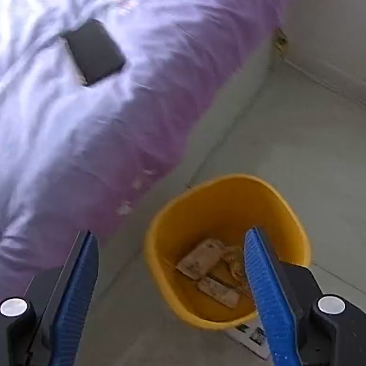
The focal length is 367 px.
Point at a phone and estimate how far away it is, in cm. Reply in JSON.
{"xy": [94, 52], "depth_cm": 57.5}
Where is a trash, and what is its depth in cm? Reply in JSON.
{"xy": [218, 291], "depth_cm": 66.8}
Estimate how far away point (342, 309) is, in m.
0.075
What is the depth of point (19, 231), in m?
0.443
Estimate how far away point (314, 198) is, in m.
0.908
